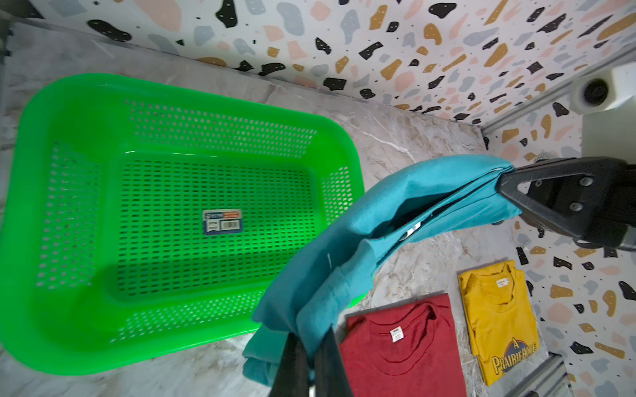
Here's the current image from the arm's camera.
Question: Which is farther away in this picture, the small label at pixel (x=222, y=221) or the teal cloth?
Answer: small label

Question: How much is the width of the small label at pixel (x=222, y=221)? Report lengths in inches.
Answer: 1.3

